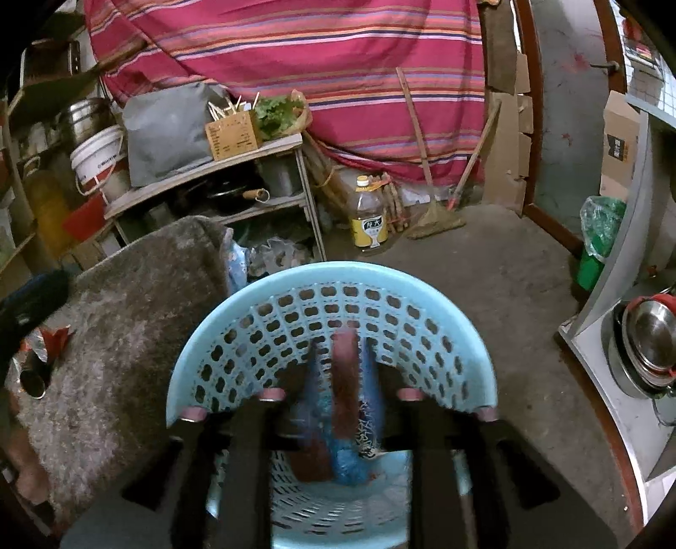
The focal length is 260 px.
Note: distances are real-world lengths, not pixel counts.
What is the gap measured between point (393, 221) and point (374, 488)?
1.067 meters

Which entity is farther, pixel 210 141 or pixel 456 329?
pixel 210 141

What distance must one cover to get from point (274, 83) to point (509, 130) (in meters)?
1.207

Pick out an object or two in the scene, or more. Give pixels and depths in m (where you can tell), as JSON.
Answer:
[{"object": "dark can", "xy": [32, 382]}, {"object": "green bin", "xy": [600, 245]}, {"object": "basket", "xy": [338, 270], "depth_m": 0.259}]

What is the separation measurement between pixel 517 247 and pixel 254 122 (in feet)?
3.939

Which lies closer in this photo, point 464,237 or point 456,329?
point 456,329

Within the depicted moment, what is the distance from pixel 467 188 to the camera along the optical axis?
4.152 ft

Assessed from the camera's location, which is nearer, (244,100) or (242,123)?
(242,123)

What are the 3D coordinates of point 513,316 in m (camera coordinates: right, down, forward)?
(0.608, 0.138, 0.757)

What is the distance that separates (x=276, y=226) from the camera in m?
1.027

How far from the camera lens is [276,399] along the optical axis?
0.072m

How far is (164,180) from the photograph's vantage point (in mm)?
714

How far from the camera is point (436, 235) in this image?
1162mm

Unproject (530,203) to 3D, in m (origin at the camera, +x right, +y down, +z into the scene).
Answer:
(1.064, -0.410, 1.116)

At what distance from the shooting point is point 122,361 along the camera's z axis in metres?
0.200

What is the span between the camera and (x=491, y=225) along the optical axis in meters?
1.174

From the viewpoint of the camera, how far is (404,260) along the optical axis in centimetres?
105.5

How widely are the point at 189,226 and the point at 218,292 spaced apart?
194mm
